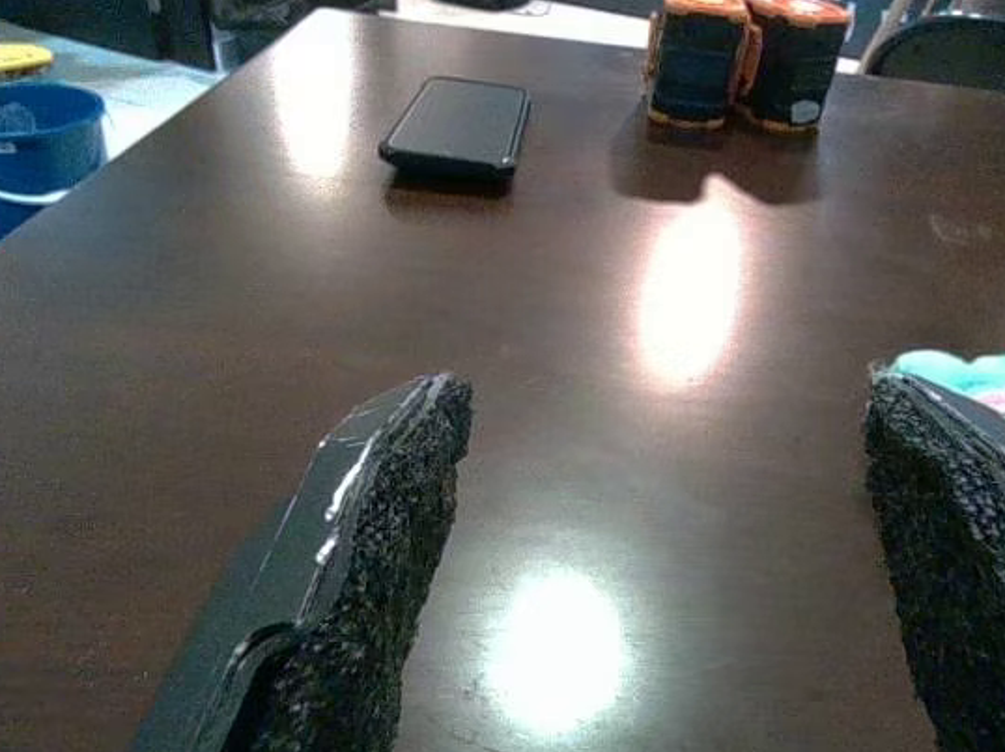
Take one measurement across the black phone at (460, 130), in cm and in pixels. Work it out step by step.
Actual size ~ 7.3 cm
Opposite edges: (397, 123), (521, 138)
Size in the image = sqrt((521 - 397)**2 + (138 - 123)**2) = 125 px
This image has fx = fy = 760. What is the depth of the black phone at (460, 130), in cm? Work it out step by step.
Depth = focal length * actual size / size in the image = 760 * 7.3 / 125 = 44.4 cm
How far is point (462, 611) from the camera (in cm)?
20.0
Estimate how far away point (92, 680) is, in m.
0.174
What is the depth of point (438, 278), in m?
0.336
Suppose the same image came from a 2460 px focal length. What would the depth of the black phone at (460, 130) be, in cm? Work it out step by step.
Depth = focal length * actual size / size in the image = 2460 * 7.3 / 125 = 143.7 cm
